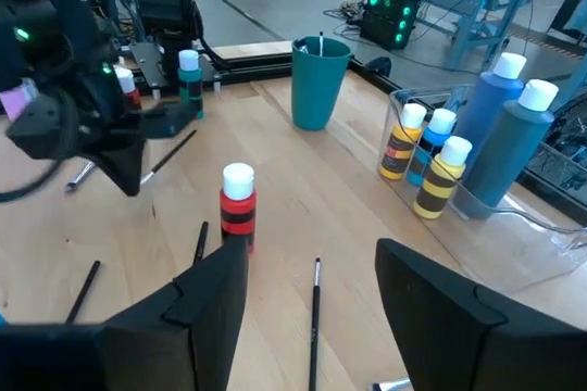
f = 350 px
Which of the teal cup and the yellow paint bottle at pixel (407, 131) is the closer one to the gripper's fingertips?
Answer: the yellow paint bottle
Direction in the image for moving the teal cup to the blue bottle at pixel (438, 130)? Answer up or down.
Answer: down
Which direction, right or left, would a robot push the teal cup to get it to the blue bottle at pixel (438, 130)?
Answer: right
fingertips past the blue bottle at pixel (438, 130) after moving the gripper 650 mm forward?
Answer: yes
